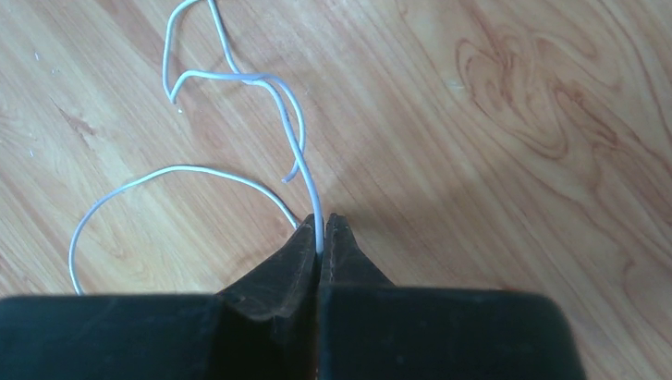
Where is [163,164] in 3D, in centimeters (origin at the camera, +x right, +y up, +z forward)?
(-7.8, 1.2, 17.7)

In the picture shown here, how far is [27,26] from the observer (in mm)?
178

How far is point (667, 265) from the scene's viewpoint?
4.72 inches

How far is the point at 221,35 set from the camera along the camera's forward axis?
145 millimetres

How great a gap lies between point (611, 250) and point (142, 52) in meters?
0.19

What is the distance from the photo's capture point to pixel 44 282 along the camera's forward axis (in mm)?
246

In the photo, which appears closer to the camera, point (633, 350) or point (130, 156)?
point (633, 350)

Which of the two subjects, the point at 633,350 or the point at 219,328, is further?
the point at 633,350

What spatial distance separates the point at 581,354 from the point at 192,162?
16.7 centimetres

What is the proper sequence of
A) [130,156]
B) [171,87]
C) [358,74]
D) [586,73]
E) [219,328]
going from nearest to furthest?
[219,328], [586,73], [358,74], [171,87], [130,156]

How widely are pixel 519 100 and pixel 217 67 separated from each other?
4.25 inches

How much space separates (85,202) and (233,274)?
91 millimetres

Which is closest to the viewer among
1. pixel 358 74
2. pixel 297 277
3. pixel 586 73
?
pixel 297 277

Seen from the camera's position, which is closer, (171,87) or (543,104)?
(543,104)

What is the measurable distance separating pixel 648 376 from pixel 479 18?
0.431 feet

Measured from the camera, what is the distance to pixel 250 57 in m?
0.14

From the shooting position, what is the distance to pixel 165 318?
1.28 inches

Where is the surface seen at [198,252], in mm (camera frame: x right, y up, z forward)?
(-65, -30, 189)

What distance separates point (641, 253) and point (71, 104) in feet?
0.78

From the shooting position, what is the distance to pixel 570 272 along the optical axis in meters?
0.13

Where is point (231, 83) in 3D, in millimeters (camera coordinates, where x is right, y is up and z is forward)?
(-40, 41, 151)

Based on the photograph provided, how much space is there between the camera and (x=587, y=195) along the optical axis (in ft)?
0.40

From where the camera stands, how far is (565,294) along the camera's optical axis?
134mm
